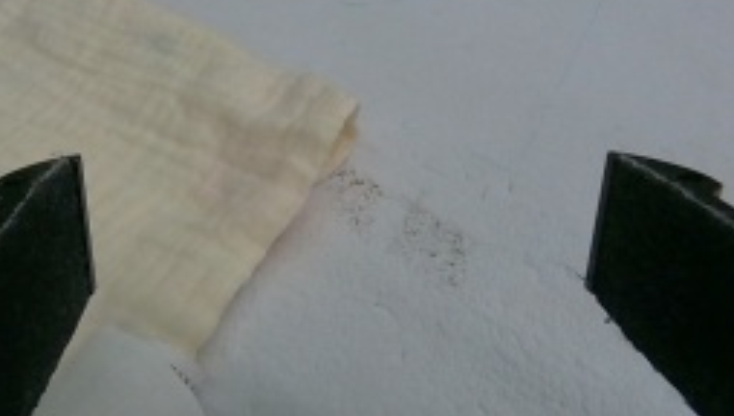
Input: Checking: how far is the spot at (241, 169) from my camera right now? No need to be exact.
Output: Depth: 8 inches.
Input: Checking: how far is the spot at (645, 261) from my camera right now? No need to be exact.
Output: Depth: 4 inches.
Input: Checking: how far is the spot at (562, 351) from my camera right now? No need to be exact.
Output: Depth: 7 inches.
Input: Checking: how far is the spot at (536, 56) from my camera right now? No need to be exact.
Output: Depth: 10 inches.
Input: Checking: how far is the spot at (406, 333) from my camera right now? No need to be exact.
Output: Depth: 7 inches.
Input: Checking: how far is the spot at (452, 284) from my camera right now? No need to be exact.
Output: Depth: 7 inches.
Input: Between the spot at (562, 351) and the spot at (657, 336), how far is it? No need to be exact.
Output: The distance is about 3 inches.
